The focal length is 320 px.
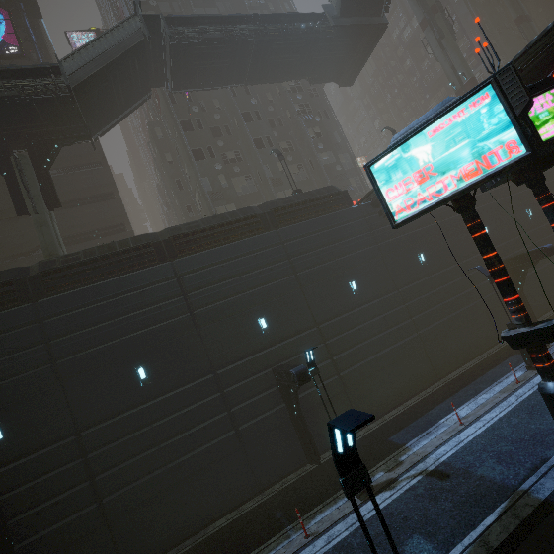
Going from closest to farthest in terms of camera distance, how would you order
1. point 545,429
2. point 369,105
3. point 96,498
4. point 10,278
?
point 545,429 < point 96,498 < point 10,278 < point 369,105

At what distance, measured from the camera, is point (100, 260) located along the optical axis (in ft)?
51.6

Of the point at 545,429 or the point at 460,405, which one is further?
the point at 460,405

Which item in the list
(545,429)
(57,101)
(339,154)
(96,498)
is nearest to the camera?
(545,429)

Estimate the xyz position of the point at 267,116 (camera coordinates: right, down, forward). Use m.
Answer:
(-0.96, -17.10, 33.99)

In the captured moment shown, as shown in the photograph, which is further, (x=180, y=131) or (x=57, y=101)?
(x=180, y=131)

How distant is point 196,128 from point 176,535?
29641 millimetres

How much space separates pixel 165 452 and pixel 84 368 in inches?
200

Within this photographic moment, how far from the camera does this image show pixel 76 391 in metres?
13.9

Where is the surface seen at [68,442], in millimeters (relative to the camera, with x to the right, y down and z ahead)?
(-8512, 6816, 13148)

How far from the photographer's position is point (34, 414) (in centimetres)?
1328

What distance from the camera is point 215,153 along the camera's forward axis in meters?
29.5

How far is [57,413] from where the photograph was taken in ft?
44.3

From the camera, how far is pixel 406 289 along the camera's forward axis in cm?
1954

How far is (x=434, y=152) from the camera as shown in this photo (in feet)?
19.4

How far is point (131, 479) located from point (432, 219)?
22.5 m

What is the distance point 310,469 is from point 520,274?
18.7 metres

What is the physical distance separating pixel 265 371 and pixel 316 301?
4844 millimetres

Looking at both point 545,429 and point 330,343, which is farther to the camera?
point 330,343

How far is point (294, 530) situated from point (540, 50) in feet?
62.1

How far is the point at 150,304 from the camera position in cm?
1542

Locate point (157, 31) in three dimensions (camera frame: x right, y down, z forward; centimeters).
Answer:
(-761, -1576, 2085)

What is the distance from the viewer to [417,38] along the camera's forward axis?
177 ft
